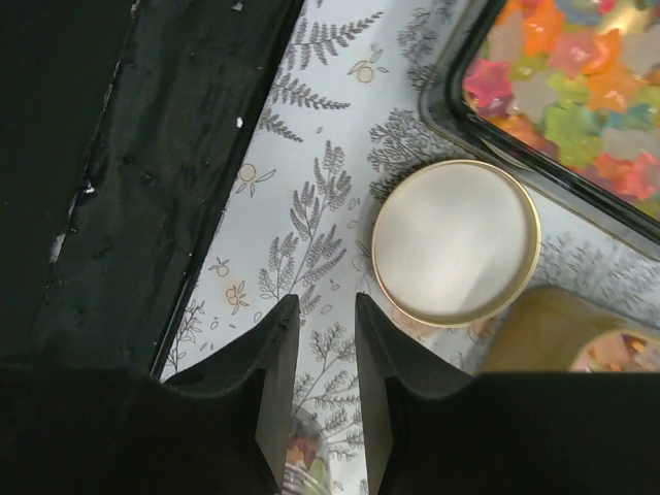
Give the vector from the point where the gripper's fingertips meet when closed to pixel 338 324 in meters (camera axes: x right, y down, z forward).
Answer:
(0.006, 0.020, 0.070)

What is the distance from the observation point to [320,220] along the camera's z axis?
0.206 metres

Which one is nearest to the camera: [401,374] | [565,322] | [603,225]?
[401,374]

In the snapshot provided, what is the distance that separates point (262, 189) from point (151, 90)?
69mm

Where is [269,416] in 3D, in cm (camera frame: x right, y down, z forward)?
(-1.2, 3.2, 7.8)

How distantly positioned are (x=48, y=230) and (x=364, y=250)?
0.523 ft

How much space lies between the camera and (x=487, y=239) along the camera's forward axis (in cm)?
21.2

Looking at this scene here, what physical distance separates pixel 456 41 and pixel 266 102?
9.4 cm

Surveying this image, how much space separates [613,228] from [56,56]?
0.287 meters

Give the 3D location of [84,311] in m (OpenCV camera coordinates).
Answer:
(-0.131, 0.032, 0.213)

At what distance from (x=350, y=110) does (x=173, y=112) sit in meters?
0.084

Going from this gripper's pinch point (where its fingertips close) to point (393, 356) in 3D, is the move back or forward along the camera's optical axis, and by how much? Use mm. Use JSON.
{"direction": "back", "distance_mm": 60}

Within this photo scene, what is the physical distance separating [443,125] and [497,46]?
1.54 inches

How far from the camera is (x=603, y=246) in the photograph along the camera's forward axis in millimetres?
216

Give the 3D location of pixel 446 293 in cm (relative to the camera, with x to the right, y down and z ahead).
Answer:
(6.2, 2.2, 21.8)

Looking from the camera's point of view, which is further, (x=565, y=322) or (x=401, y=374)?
(x=565, y=322)

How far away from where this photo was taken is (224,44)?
0.186 m

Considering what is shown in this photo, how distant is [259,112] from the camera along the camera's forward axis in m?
0.194

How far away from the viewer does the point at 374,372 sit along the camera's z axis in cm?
8.4

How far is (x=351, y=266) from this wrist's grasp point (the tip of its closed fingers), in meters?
0.065

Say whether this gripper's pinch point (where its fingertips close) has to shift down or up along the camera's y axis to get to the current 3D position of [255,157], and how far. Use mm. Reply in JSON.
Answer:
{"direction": "up", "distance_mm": 65}

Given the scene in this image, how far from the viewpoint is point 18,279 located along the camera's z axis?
20.6 cm

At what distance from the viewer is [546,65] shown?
0.591 ft

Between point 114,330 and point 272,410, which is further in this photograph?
point 114,330

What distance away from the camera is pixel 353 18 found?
185 millimetres

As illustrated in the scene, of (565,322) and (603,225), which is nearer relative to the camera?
(565,322)

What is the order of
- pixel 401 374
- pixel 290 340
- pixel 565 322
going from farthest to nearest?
1. pixel 565 322
2. pixel 290 340
3. pixel 401 374
